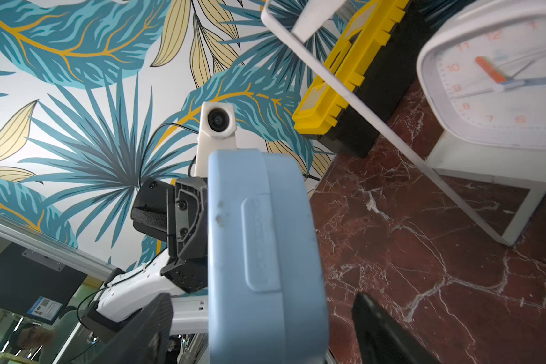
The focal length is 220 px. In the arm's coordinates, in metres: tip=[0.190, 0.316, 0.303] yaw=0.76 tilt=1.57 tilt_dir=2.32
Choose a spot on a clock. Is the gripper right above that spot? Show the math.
Clock: pixel (494, 63)
Where the gripper would land: below the image
Gap right in the image ≈ 0.160 m
Gap up in the image ≈ 0.088 m
Image right, in the arm's axes = (cos(yaw), sin(yaw)) = (cos(0.76), sin(0.76)) = (0.725, 0.689)
Image up, in the arm's axes = (-sin(yaw), cos(yaw)) = (-0.689, 0.725)
Move = gap right × image right + gap up × image up = 0.160 × (0.725, 0.689) + 0.088 × (-0.689, 0.725) = (0.055, 0.174) m
Target = tip + move = (0.190, 0.316) + (0.055, 0.174) = (0.245, 0.490) m
Length of the move = √(0.055² + 0.174²) = 0.182 m
Lined up (within 0.02 m)? 0.182 ≥ 0.02, so no
